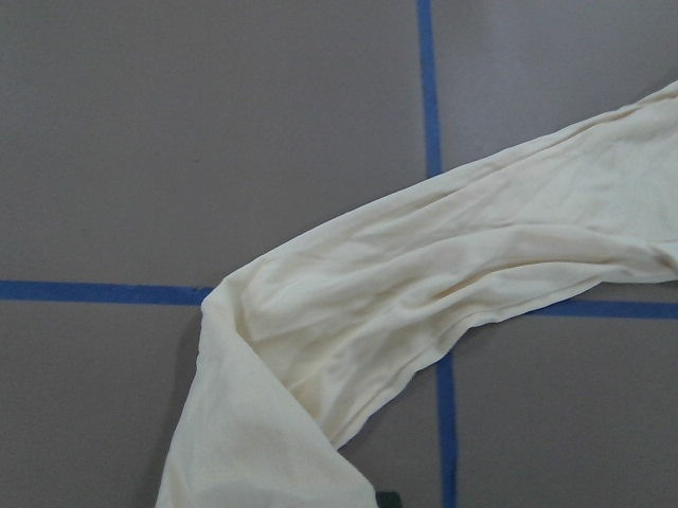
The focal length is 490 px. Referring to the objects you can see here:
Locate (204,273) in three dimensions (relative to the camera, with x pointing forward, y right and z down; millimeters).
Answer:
(259, -71, 9)

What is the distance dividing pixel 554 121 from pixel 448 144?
8.0cm

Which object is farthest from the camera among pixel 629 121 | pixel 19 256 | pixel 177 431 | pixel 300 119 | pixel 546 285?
pixel 629 121

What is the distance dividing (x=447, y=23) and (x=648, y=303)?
0.226 m

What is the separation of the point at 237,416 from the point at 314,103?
0.190 metres

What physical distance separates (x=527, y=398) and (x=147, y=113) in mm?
265

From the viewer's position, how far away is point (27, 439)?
220 mm

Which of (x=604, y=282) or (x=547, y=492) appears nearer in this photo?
(x=547, y=492)

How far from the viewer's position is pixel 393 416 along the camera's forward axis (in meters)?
0.248

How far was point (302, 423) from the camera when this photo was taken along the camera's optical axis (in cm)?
22.4

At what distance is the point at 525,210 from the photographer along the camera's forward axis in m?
0.299

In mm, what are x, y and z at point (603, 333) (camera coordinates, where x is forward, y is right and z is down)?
(282, 151, 44)

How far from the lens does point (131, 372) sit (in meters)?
0.236

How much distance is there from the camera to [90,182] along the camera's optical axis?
0.875 feet

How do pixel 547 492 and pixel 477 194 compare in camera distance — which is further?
pixel 477 194

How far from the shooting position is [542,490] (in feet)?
0.811

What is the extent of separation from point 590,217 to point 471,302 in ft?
0.349

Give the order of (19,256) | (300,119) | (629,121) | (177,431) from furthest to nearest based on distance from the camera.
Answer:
1. (629,121)
2. (300,119)
3. (19,256)
4. (177,431)

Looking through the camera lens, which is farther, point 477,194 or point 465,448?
point 477,194

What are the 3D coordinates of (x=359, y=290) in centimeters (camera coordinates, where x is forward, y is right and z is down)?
(25.6, 1.0, 1.8)

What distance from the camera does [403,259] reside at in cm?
26.3

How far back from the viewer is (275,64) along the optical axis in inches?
12.28

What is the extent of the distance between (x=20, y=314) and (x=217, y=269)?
95 mm
